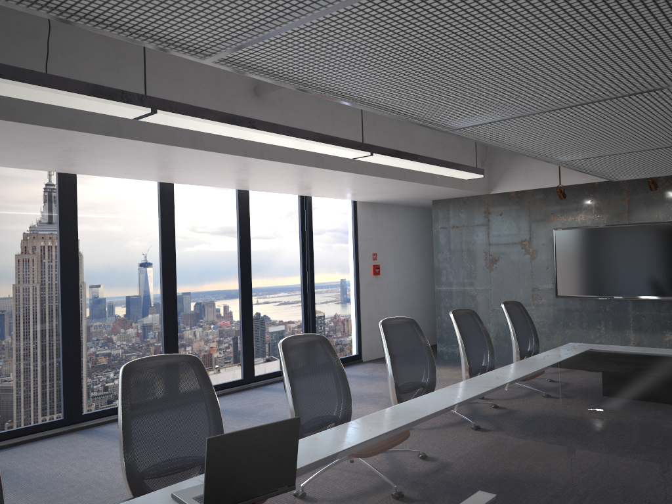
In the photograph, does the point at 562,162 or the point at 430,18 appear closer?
the point at 430,18

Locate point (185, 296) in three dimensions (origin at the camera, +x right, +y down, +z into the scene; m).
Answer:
(-1.79, 0.53, 6.90)

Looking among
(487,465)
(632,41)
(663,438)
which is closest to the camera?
(632,41)

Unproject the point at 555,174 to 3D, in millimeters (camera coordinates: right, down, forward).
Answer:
(3043, -1078, 8066)

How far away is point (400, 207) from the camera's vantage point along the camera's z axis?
10.2 metres

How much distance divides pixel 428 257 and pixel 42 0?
379 inches

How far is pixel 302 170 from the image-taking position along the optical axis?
19.7 ft

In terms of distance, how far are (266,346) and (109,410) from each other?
2.28 metres

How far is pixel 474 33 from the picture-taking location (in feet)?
6.26

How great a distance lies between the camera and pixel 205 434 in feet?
8.93

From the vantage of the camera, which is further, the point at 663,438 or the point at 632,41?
the point at 663,438

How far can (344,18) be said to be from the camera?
1.76 m

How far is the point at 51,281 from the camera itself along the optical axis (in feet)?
18.8

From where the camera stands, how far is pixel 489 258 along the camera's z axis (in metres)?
8.73

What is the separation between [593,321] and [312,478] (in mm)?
6528

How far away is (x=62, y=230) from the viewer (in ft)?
19.1

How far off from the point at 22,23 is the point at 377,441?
340 cm

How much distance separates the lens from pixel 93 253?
607 cm

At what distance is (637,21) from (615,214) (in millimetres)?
6308

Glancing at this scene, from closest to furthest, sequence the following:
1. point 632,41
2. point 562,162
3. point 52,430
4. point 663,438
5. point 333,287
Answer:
point 632,41, point 663,438, point 562,162, point 52,430, point 333,287

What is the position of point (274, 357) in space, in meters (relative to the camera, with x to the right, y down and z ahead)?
(-0.84, 1.45, 7.94)

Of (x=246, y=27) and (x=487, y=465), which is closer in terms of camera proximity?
(x=246, y=27)

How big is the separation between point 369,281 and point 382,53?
295 inches
